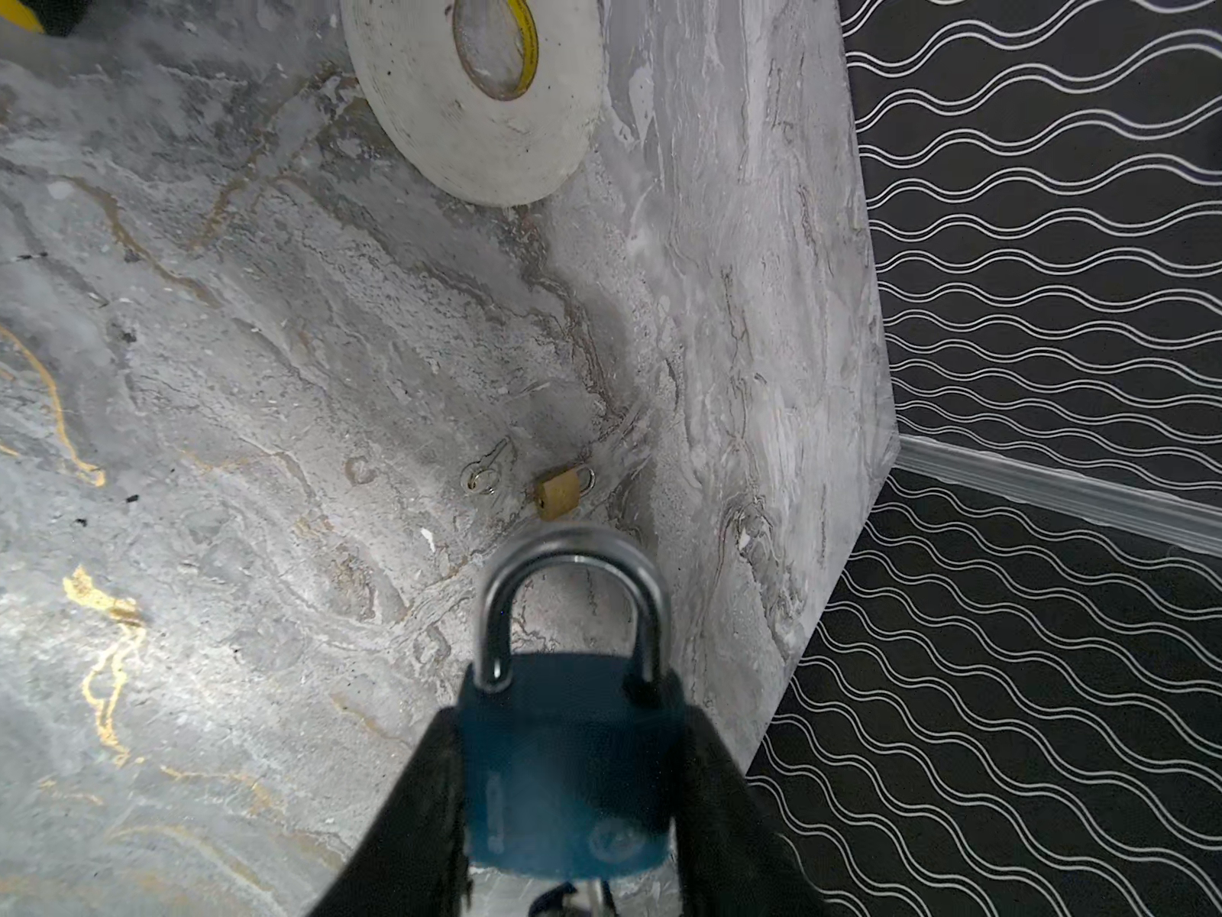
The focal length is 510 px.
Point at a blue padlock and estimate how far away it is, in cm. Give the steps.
Position in the image: (567, 720)
Opposite edges: (549, 877), (596, 526)
Size in pixels = √((596 − 549)² + (877 − 526)²) = 354 px
Actual size ≈ 5.4 cm
Depth = focal length × actual size / size in pixels = 510 × 5.4 / 354 = 7.8 cm
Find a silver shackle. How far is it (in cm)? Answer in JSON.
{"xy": [578, 542], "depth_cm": 7.9}
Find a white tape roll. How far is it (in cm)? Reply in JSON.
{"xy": [496, 150], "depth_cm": 22.1}
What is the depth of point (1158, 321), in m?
0.466
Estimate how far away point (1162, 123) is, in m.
0.370
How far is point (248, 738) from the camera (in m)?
0.218
